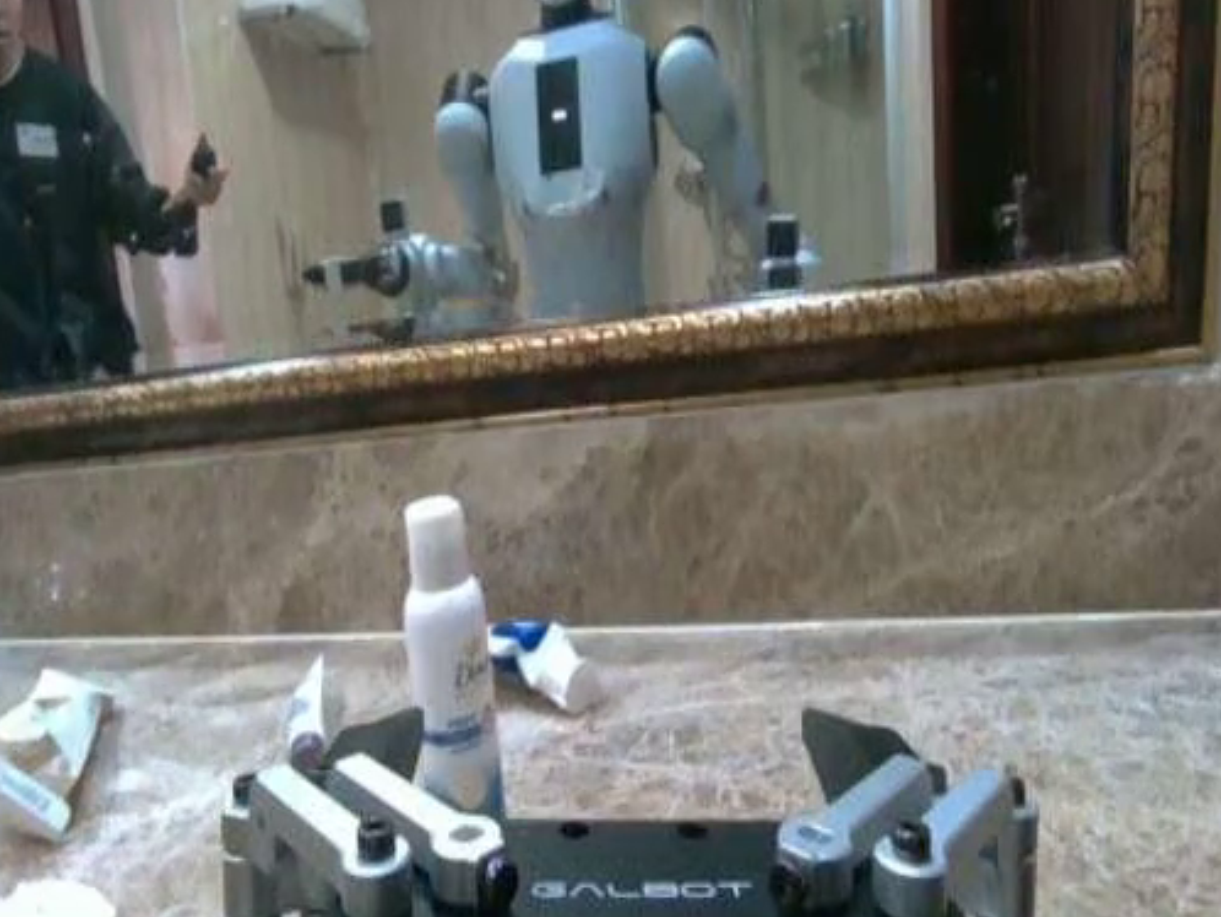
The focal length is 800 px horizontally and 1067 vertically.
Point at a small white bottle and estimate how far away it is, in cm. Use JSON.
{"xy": [445, 626], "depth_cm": 35.9}
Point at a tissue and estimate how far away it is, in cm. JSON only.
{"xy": [30, 761], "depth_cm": 46.3}
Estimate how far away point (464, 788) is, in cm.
37.0
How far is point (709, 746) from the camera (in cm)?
45.1
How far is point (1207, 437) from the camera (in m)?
0.489
